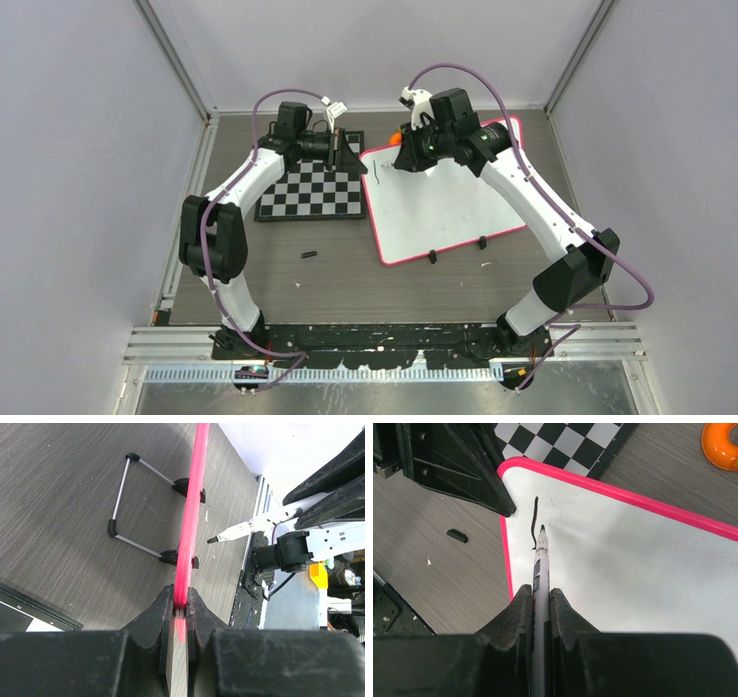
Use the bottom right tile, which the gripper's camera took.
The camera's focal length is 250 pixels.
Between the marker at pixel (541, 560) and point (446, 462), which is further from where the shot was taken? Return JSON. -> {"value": "point (446, 462)"}
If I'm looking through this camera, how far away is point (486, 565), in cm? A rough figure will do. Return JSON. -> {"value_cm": 44}
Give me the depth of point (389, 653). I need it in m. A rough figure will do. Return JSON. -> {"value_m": 0.03}
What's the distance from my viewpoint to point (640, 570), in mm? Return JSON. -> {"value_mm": 191}
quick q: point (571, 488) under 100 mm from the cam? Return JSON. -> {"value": false}
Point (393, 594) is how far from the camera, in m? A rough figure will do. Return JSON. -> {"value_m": 0.50}
